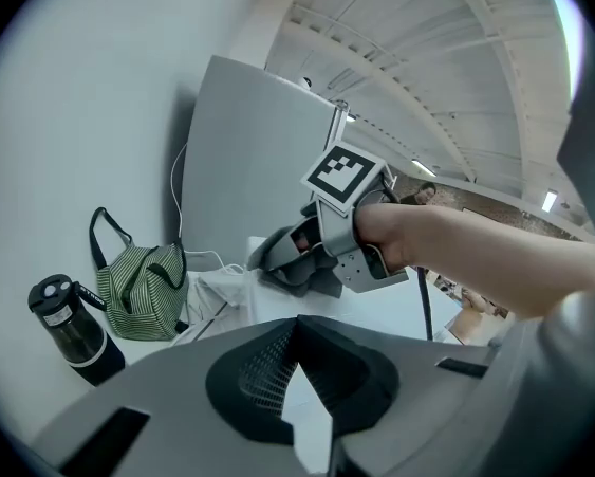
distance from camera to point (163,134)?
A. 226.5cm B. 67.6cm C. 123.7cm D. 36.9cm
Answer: D.
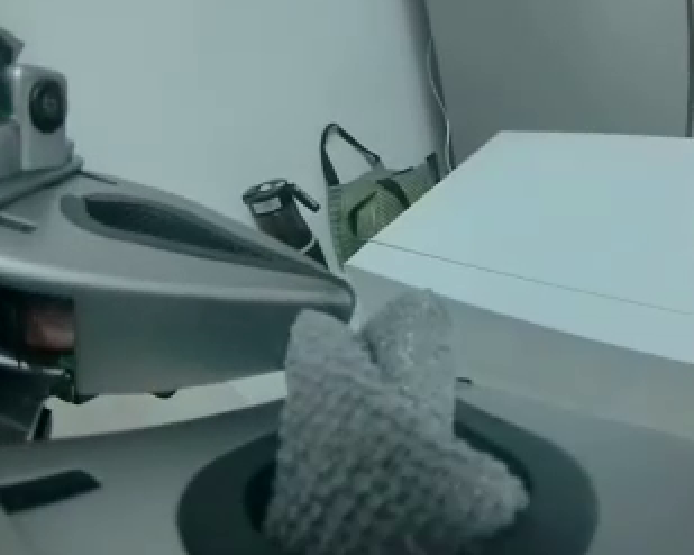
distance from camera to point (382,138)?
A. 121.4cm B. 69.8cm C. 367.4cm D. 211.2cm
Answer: B.
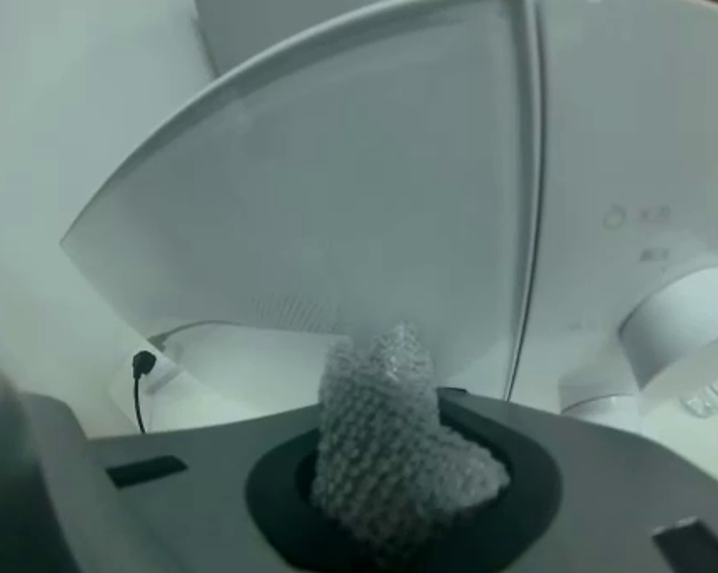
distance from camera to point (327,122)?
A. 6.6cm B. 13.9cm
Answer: A.
